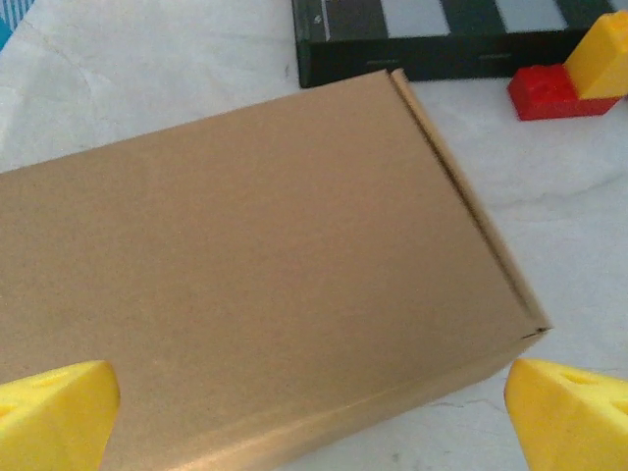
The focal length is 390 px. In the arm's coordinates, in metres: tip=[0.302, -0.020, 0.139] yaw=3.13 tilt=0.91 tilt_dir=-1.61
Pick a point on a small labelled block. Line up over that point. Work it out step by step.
Small labelled block: at (542, 90)
Going straight down, the gripper lands at: (305, 398)
Gap right in the picture: about 0.163 m
Gap up in the picture: about 0.193 m
Picture right, in the arm's axes = (cos(yaw), sin(yaw)) = (cos(3.13), sin(3.13)) = (-1.000, 0.012)
Picture up, in the arm's axes = (-sin(yaw), cos(yaw)) = (-0.012, -1.000)
Move = gap right * picture right + gap up * picture up = 0.163 * (-1.000, 0.012) + 0.193 * (-0.012, -1.000) = (-0.165, -0.191) m
New position = tip + move = (0.302, -0.020) + (-0.165, -0.191) = (0.137, -0.211) m
Distance to move = sqrt((-0.165)^2 + (-0.191)^2) = 0.252 m
Lined up before the move (within 0.02 m)? 0.252 >= 0.02, so no
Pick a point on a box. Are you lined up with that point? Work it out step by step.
Box: at (347, 38)
Going straight down, the gripper lands at: (305, 398)
Gap right in the picture: about 0.029 m
Gap up in the picture: about 0.214 m
Picture right, in the arm's axes = (cos(yaw), sin(yaw)) = (cos(3.13), sin(3.13)) = (-1.000, 0.012)
Picture up, in the arm's axes = (-sin(yaw), cos(yaw)) = (-0.012, -1.000)
Move = gap right * picture right + gap up * picture up = 0.029 * (-1.000, 0.012) + 0.214 * (-0.012, -1.000) = (-0.032, -0.214) m
New position = tip + move = (0.302, -0.020) + (-0.032, -0.214) = (0.270, -0.234) m
Distance to move = sqrt((-0.032)^2 + (-0.214)^2) = 0.216 m
Lined up (within 0.02 m)? 0.216 >= 0.02, so no
